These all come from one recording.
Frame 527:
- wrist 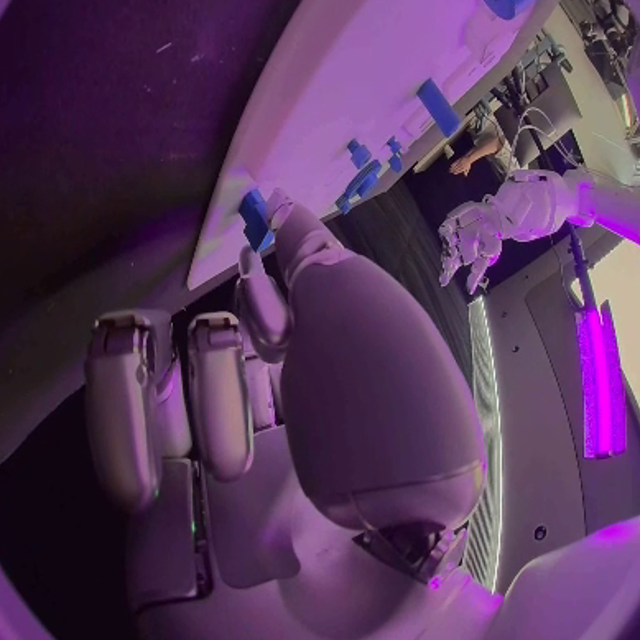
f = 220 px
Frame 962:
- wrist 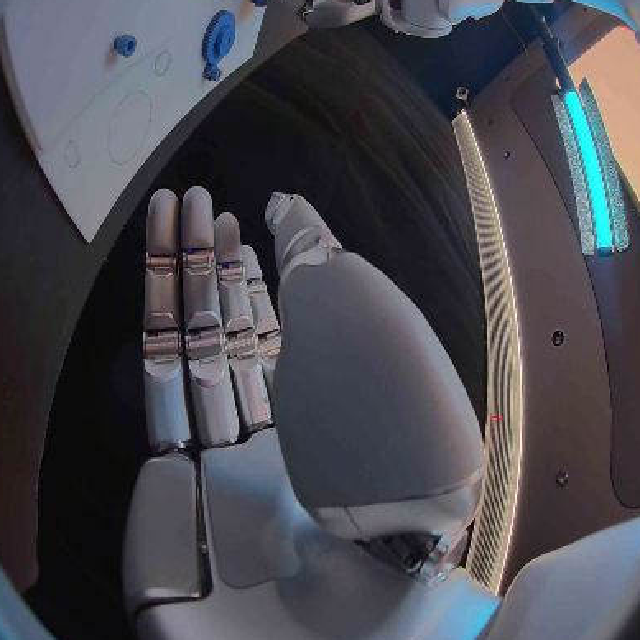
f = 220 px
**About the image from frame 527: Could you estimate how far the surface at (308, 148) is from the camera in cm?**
Around 9.8 cm.

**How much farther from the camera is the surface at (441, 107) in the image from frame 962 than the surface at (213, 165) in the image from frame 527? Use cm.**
228.2 cm.

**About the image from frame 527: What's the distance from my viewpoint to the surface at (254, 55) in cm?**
Around 5.5 cm.

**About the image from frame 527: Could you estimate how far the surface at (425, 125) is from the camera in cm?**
Around 24.4 cm.

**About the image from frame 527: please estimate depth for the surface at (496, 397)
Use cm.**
Around 160.2 cm.

